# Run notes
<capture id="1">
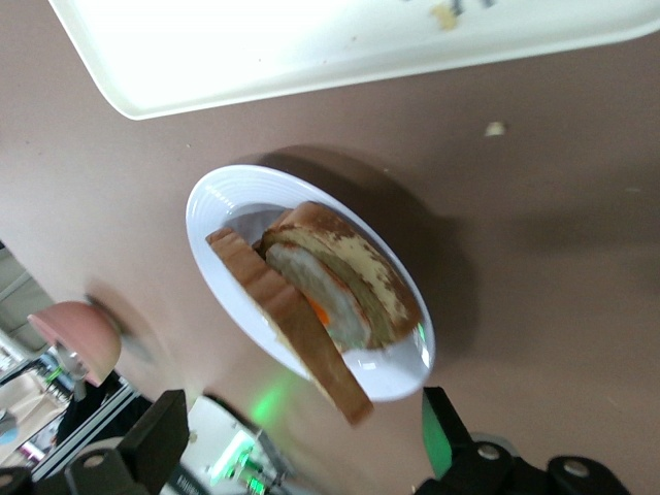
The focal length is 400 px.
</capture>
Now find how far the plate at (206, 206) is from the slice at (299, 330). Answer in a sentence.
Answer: It's about 5.4in.
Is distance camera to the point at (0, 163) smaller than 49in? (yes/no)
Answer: Yes
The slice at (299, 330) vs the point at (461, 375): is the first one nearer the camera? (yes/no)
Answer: Yes
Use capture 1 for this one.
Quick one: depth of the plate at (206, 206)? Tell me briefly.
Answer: Depth: 11.8in.
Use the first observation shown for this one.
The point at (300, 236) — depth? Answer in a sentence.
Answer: I'd say 8.9in.
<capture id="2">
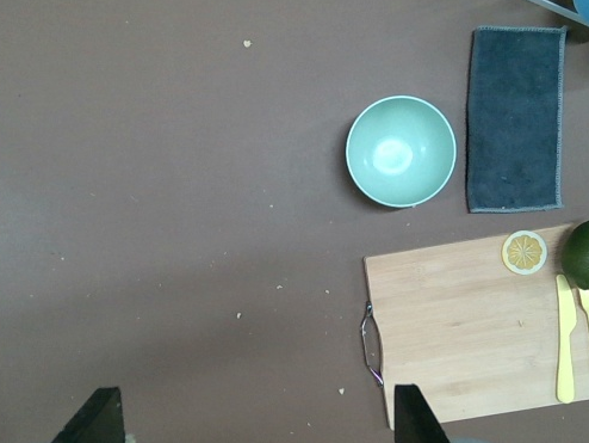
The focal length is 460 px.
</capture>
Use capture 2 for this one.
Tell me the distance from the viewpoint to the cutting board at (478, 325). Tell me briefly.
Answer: Depth: 23.9in.
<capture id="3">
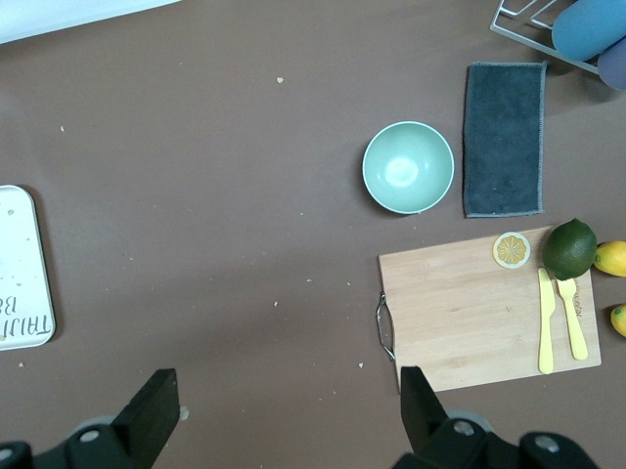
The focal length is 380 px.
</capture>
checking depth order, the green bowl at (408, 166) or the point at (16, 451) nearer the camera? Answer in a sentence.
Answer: The point at (16, 451) is closest.
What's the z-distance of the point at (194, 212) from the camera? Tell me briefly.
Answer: 23.8in.
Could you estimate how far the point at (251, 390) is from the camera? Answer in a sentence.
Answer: I'd estimate 24.6in.
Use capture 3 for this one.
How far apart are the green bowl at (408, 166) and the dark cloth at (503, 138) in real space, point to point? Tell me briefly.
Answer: Roughly 6.2in in a straight line.
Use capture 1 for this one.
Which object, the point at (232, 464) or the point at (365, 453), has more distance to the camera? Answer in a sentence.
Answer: That would be the point at (232, 464).
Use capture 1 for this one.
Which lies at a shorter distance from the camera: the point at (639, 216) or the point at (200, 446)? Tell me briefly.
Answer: The point at (639, 216), it seems.
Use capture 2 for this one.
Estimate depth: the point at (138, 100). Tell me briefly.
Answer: Estimated at 23.6in.
